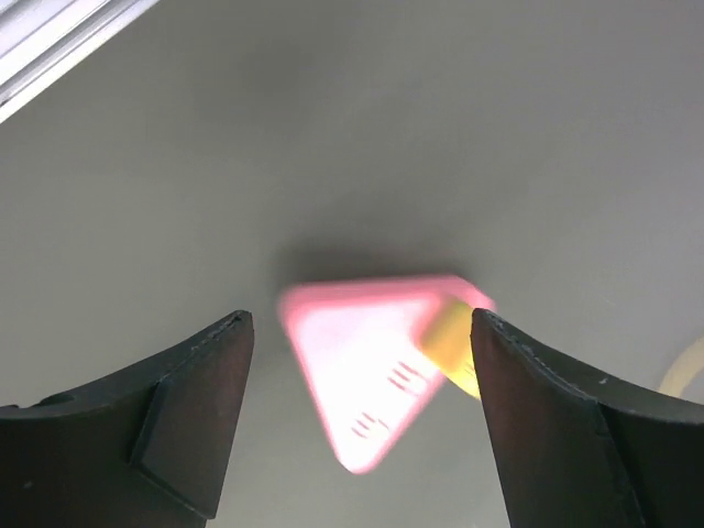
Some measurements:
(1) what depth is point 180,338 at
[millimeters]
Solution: Close to 281 mm.
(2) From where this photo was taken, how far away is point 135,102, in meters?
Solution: Depth: 0.246 m.
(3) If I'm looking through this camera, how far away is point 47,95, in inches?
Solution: Its depth is about 9.3 in.
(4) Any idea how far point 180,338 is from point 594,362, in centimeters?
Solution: Looks like 33.2 cm.
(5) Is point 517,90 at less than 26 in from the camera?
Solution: yep
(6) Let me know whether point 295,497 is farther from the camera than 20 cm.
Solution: yep
